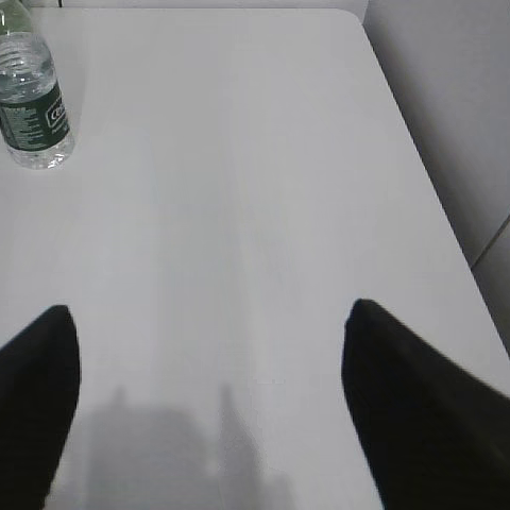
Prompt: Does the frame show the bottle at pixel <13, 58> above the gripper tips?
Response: Yes.

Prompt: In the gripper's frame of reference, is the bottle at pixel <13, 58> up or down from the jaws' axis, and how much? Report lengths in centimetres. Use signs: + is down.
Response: -3.1

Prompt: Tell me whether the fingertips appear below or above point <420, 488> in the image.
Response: Above.

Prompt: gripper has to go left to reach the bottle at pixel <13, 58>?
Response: Yes.

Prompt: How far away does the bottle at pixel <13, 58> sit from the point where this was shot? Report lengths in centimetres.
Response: 39.0

